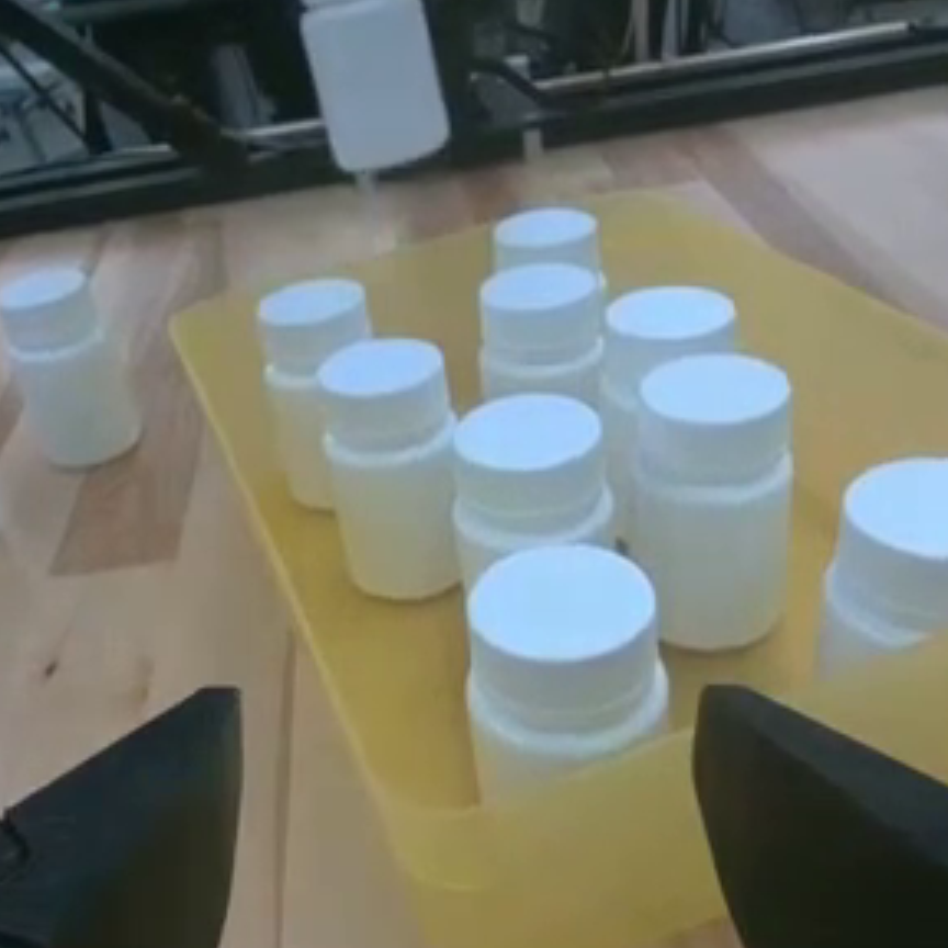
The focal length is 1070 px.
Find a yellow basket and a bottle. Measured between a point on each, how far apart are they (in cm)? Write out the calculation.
Yellow basket: at (557, 877), depth ≈ 19.3 cm
Bottle: at (712, 426), depth ≈ 24.9 cm
Difference across the image ≈ 9.9 cm
Depth difference = 24.9 - 19.3 = 5.6 cm
Straight-line distance = √(difference across the image² + depth difference²) = √(9.9² + 5.6²) = 11.4 cm
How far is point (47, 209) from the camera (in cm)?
71.3
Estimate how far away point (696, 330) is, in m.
0.29
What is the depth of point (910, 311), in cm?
43.2
